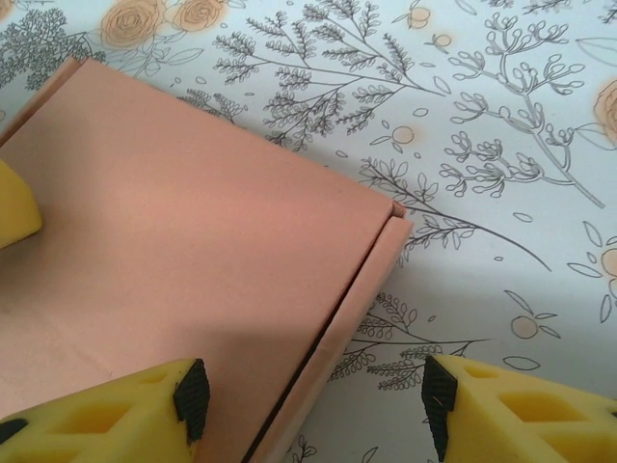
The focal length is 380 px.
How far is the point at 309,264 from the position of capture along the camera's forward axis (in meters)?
0.11

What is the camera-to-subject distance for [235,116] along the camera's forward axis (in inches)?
7.17

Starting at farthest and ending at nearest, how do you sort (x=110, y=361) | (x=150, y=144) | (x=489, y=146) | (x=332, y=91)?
(x=332, y=91)
(x=489, y=146)
(x=150, y=144)
(x=110, y=361)

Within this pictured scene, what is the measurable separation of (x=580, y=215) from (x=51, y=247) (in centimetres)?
18.8

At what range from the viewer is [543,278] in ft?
0.45

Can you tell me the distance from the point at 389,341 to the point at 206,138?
0.10 metres

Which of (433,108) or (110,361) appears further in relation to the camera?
(433,108)

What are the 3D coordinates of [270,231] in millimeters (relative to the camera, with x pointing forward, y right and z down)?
(115, -12, 0)

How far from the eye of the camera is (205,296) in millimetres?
108

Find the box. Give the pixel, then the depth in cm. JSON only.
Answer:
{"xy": [174, 241], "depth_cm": 11.5}

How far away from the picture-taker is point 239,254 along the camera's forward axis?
0.11 metres

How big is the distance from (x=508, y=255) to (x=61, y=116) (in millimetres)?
178

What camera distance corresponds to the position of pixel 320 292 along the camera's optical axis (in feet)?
0.35

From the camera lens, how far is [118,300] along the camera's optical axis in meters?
0.11

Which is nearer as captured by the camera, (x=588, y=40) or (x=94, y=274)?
(x=94, y=274)

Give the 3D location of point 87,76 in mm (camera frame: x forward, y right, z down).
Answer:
(149, -90, -62)

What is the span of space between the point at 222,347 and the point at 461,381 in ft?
0.20

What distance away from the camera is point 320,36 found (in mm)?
190
